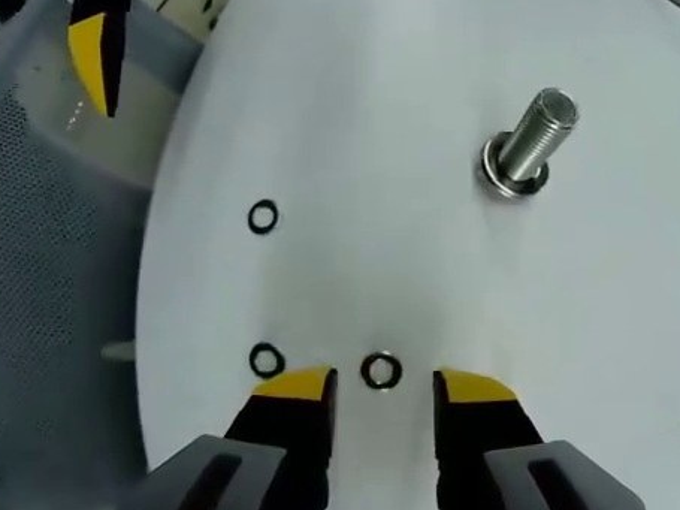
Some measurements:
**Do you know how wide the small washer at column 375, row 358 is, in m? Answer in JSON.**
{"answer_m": 0.019}

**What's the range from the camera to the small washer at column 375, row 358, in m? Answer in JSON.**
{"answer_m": 0.140}

